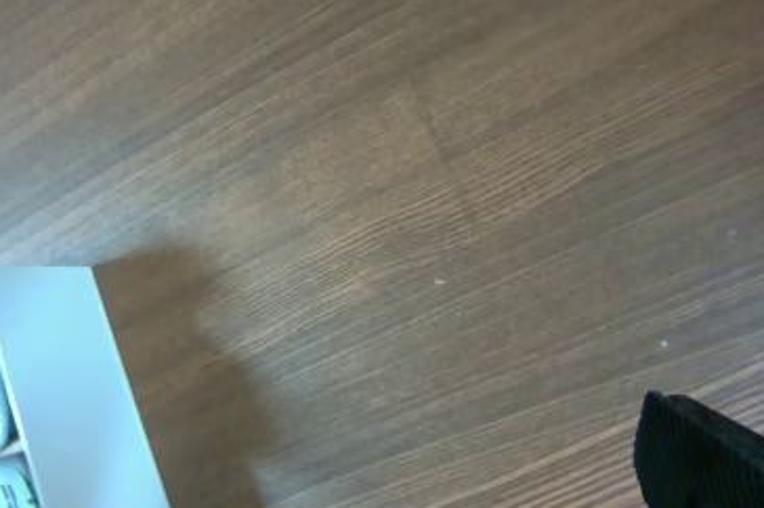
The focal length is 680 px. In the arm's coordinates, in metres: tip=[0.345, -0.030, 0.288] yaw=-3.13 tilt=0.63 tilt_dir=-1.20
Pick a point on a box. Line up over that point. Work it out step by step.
Box: pixel (85, 448)
Going straight down, the gripper lands at: (462, 315)
Offset right in the picture ≈ -0.200 m
Offset up in the picture ≈ -0.072 m
Picture right, in the arm's axes = (cos(yaw), sin(yaw)) = (cos(-3.13), sin(-3.13)) = (-1.000, -0.012)
Picture up, in the arm's axes = (-sin(yaw), cos(yaw)) = (0.012, -1.000)
Move = offset right × picture right + offset up × picture up = -0.200 × (-1.000, -0.012) + (-0.072) × (0.012, -1.000) = (0.199, 0.074) m
Goal = tip + move = (0.345, -0.030) + (0.199, 0.074) = (0.544, 0.044) m
Distance to move = √(0.199² + 0.074²) = 0.212 m
Lined up to begin with (within 0.02 m)? 0.212 ≥ 0.02, so no
